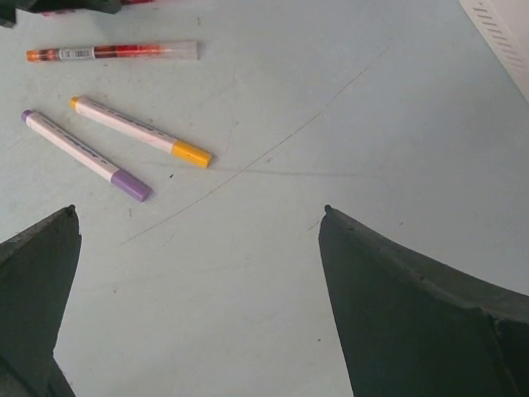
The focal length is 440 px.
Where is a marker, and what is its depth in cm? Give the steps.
Pixel: (36, 121)
Edges: (23, 113), (147, 196)
Size in pixels = sqrt((147 - 23)^2 + (196 - 113)^2) = 149 px
Actual size ≈ 12.2 cm
Distance = focal length * actual size / size in pixels = 440 * 12.2 / 149 = 36.0 cm
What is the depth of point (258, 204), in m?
0.34
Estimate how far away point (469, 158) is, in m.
0.33
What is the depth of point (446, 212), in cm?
33.3
